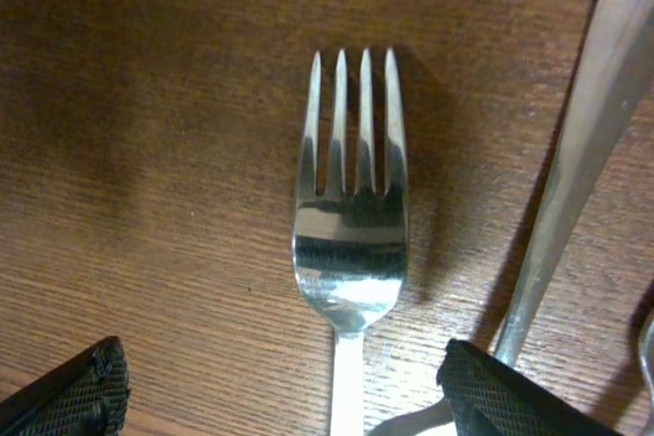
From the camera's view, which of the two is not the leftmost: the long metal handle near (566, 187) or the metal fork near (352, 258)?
the long metal handle
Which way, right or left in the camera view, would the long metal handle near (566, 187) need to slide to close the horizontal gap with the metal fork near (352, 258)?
left
